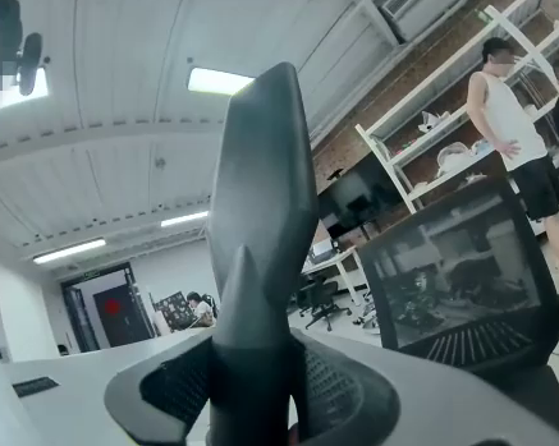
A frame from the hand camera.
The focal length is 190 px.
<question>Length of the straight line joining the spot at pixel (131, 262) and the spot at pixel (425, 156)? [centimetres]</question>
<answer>660.0 centimetres</answer>
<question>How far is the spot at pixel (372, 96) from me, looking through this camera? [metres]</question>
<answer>2.591 metres</answer>
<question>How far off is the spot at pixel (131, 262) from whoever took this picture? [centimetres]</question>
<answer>429.8 centimetres</answer>
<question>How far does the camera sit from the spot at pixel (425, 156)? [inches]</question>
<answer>89.8 inches</answer>
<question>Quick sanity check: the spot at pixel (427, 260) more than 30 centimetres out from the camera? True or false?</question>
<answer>True</answer>
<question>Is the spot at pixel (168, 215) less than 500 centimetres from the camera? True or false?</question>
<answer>True</answer>
